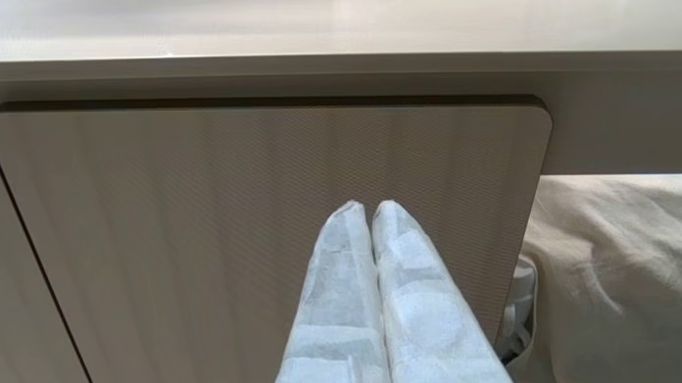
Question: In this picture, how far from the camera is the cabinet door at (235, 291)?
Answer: 0.555 metres

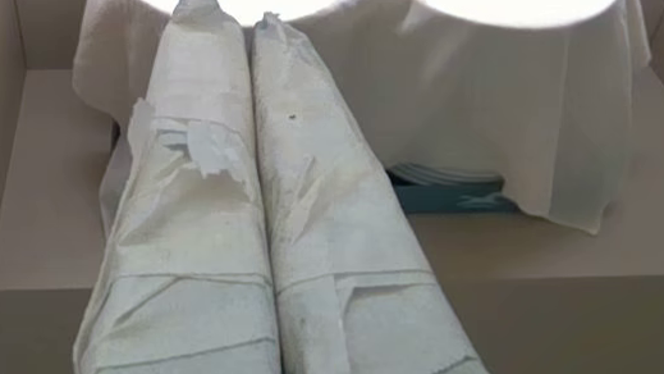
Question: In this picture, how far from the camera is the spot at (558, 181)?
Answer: 0.888 metres

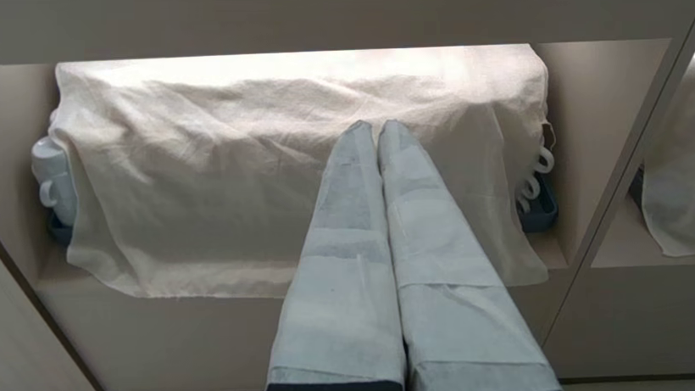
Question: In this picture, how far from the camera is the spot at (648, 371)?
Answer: 1.111 metres

